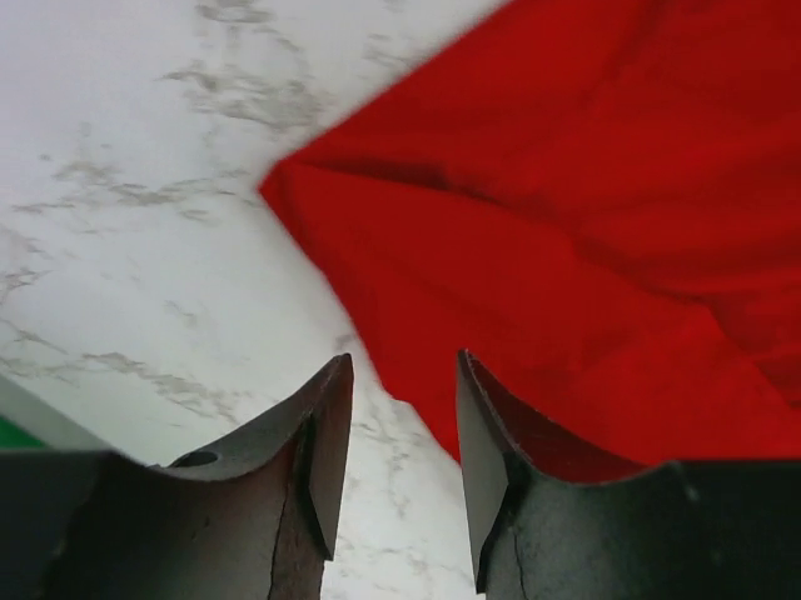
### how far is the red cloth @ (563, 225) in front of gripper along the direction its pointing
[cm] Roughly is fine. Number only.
10

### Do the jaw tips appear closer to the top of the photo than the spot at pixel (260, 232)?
no

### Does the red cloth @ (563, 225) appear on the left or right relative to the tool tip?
right

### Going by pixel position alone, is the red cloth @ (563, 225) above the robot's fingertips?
yes

